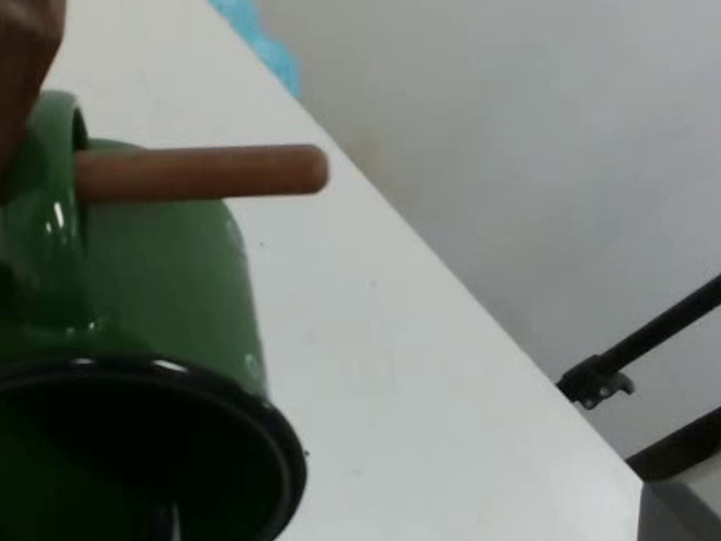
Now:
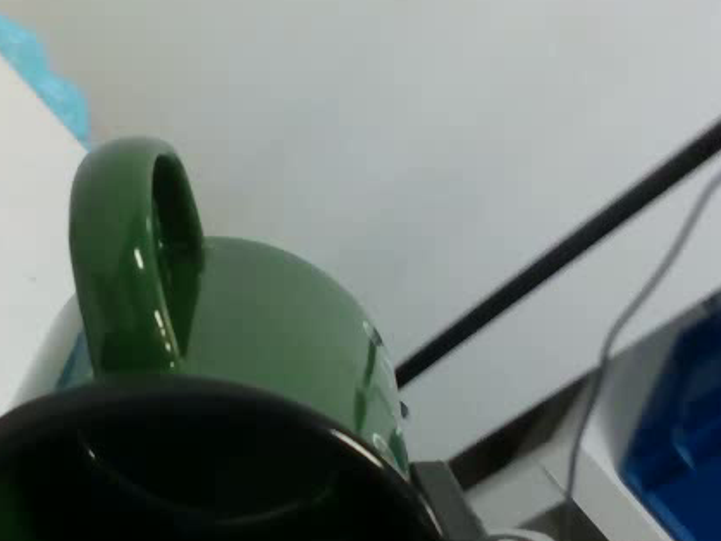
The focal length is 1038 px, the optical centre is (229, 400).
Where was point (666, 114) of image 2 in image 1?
out of view
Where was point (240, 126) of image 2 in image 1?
[444, 85]
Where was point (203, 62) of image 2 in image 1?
[409, 19]
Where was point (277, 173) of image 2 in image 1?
[482, 134]
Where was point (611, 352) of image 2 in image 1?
out of view
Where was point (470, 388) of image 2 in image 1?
[688, 364]
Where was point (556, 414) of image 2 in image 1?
out of view
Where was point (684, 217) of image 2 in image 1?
out of view
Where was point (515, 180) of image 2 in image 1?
out of view
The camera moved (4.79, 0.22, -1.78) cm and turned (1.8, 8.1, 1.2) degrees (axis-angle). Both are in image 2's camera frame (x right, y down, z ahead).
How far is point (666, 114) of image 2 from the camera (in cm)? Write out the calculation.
Same point in image 1: out of view, so can't triangulate
Depth ≈ 95.8 cm
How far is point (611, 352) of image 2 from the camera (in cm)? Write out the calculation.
Same point in image 1: out of view, so can't triangulate
Depth ≈ 108.1 cm
